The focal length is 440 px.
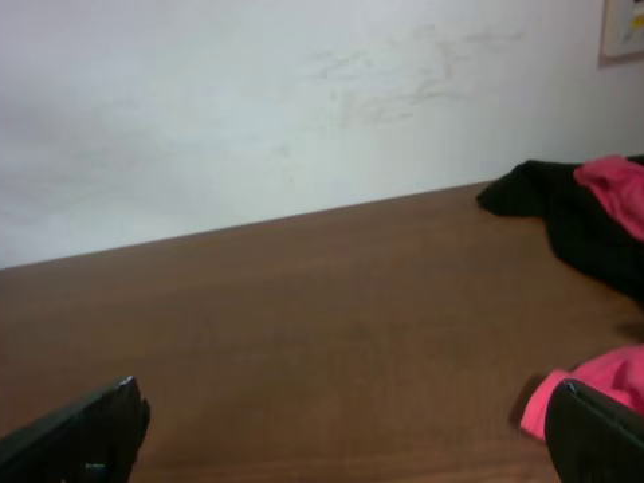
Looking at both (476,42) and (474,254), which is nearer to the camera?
(474,254)

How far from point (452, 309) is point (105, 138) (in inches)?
19.57

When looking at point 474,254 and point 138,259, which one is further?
point 138,259

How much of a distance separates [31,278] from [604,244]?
739mm

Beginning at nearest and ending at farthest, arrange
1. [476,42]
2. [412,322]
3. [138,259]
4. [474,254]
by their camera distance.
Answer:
1. [412,322]
2. [474,254]
3. [476,42]
4. [138,259]

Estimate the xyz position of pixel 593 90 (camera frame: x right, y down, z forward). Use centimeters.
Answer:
(35.3, -19.7, 54.3)

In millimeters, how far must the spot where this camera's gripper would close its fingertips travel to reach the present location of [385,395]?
255

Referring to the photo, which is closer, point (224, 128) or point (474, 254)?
point (474, 254)

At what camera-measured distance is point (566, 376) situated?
0.970 ft

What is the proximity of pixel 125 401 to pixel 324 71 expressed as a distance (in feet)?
1.692

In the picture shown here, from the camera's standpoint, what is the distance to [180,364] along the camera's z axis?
41.5cm

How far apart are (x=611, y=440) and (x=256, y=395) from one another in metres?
0.322

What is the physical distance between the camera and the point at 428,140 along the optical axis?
58.3cm

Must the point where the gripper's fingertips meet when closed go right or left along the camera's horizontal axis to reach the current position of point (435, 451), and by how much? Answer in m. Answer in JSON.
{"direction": "right", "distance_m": 0.070}

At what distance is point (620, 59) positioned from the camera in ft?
1.714

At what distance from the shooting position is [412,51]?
0.526 meters

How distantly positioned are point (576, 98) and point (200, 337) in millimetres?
546

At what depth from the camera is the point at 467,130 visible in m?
0.575

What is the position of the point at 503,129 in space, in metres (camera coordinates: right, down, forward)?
(0.245, -0.151, 0.572)

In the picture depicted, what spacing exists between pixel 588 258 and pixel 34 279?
2.335 feet

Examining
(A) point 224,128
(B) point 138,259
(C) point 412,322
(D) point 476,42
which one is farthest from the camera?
(B) point 138,259

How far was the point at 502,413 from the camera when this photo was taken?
0.967 feet

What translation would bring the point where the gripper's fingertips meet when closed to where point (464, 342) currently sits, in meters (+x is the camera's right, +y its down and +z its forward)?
(0.115, 0.050, 0.263)

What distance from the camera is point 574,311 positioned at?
0.359m

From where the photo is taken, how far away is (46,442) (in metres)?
0.067

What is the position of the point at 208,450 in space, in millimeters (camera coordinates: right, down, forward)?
(-84, 155, 326)

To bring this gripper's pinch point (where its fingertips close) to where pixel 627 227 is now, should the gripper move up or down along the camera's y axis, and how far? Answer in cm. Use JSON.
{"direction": "up", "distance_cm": 4.9}
